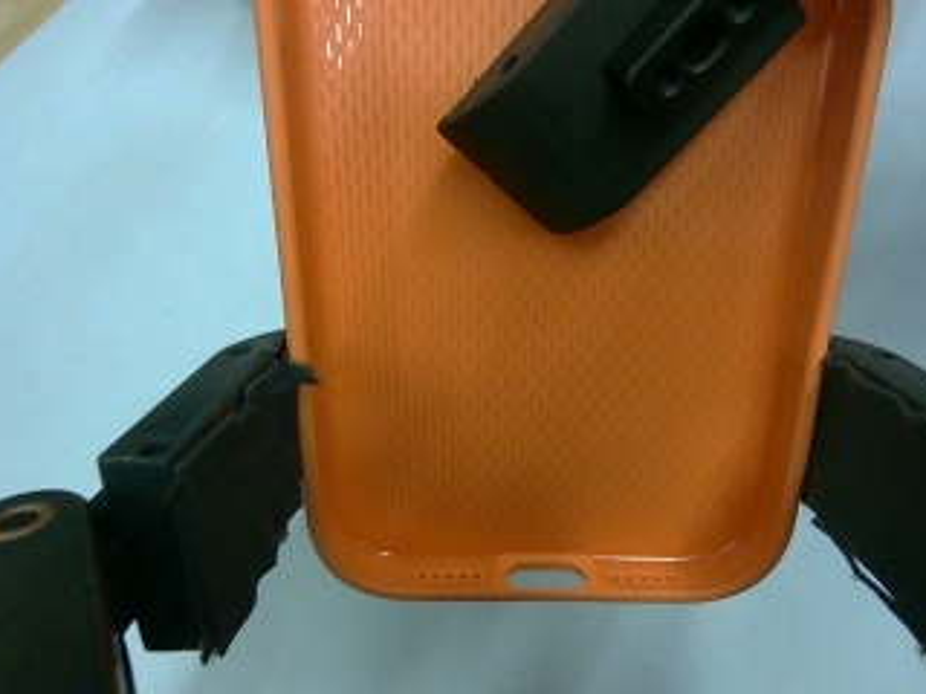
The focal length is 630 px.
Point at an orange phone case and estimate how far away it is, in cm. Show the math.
Pixel: (557, 412)
Edge pixels: (287, 300), (831, 300)
Size in pixels = 831 - 287 = 544 px
Physical size ≈ 7.1 cm
Depth = focal length × physical size / size in pixels = 630 × 7.1 / 544 = 8.2 cm
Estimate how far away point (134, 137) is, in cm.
29.9
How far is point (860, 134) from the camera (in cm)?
7.7
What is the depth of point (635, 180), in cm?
7.2
